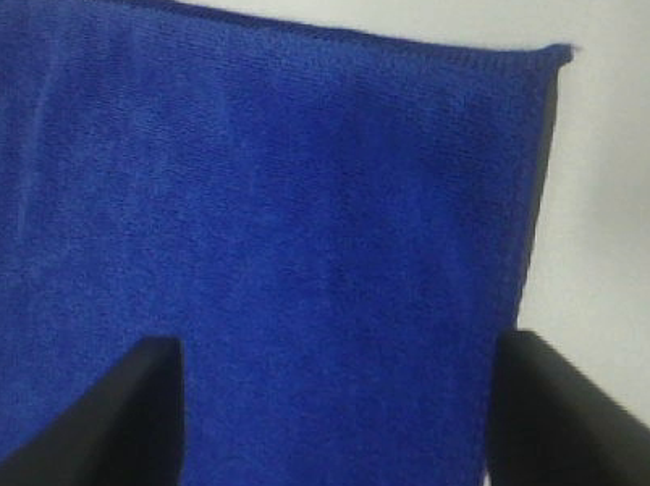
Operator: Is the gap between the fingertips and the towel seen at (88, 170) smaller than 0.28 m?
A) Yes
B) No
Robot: A
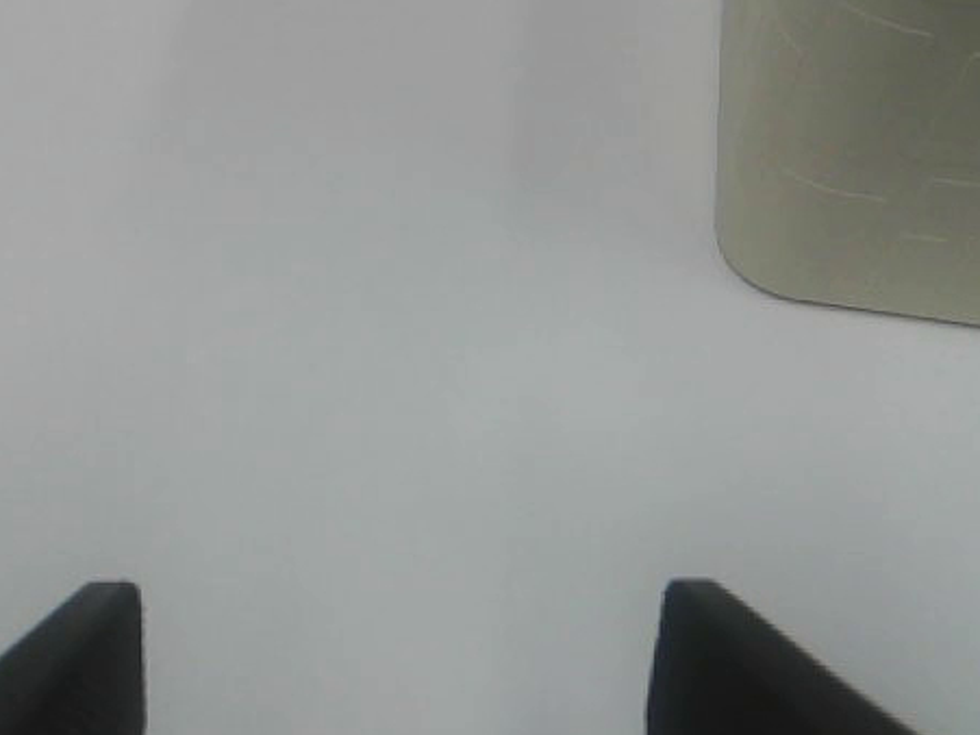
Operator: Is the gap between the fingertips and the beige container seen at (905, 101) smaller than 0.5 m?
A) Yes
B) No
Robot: A
